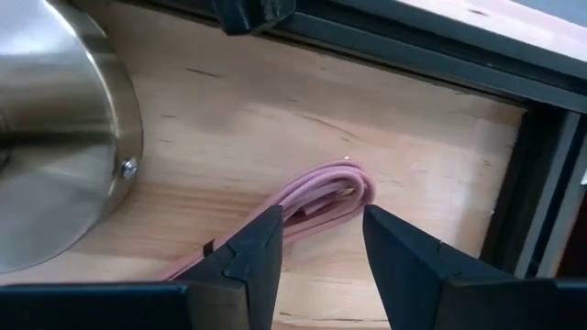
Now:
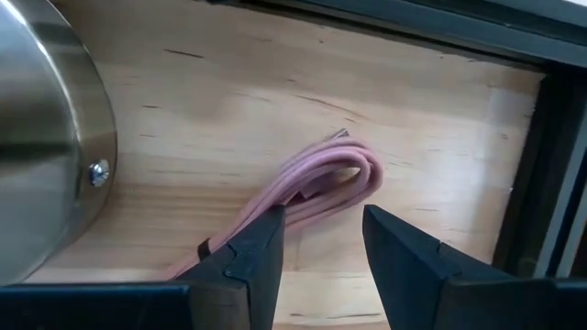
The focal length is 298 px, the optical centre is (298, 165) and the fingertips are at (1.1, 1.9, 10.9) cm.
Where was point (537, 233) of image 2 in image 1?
[512, 255]
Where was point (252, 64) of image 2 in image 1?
[261, 85]
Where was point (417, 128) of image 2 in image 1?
[406, 150]
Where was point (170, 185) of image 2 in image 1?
[180, 186]
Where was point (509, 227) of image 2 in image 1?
[489, 249]
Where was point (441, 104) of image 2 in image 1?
[430, 130]
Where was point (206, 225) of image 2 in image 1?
[211, 225]
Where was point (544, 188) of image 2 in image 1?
[520, 213]
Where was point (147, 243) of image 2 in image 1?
[157, 236]
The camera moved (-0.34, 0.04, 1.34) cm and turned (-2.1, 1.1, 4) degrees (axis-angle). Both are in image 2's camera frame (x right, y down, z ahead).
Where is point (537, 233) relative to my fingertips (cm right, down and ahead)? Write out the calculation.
Match in image 1: (512, 255)
Lens distortion: small
Corrected for the turn = (512, 255) rotated by (2.1, -1.1, -4) degrees = (507, 228)
Disparity in x = 507 - 537 = -30 px
Pixels from centre = 507 - 298 = 209 px
Depth = (focal length * move right - pixels from centre * move ahead) / disparity = (298 * (-0.34) - 209 * 1.34) / (-30) = (-101.32 - 280.06) / (-30) = -381.38 / (-30) = 12.7 cm
Right of the camera = (x - centre x) * depth / focal length = (537 - 298) * 12.7 / 298 = 10.2 cm
Down from the camera = (y - centre y) * depth / focal length = (233 - 165) * 12.7 / 298 = 2.9 cm
From the fingertips = (right, down, depth) - fingertips = (10.2, 2.9, 12.7) - (1.1, 1.9, 10.9) = (9.1, 1.0, 1.8) cm
Between the fingers? no
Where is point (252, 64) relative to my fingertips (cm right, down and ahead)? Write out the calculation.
Match in image 1: (261, 85)
Lens distortion: small
Corrected for the turn = (261, 85) rotated by (2.1, -1.1, -4) degrees = (249, 76)
Disparity in y = 76 - 64 = 12 px
Pixels from centre = 76 - 165 = -89 px
Depth = (focal length * move down - pixels from centre * move ahead) / disparity = (298 * 0.04 - (-89) * 1.34) / 12 = (11.92 - (-119.26)) / 12 = 131.18 / 12 = 10.9 cm
Right of the camera = (x - centre x) * depth / focal length = (252 - 298) * 10.9 / 298 = -1.7 cm
Down from the camera = (y - centre y) * depth / focal length = (64 - 165) * 10.9 / 298 = -3.7 cm
From the fingertips = (right, down, depth) - fingertips = (-1.7, -3.7, 10.9) - (1.1, 1.9, 10.9) = (-2.8, -5.6, 0.0) cm
Between the fingers? no
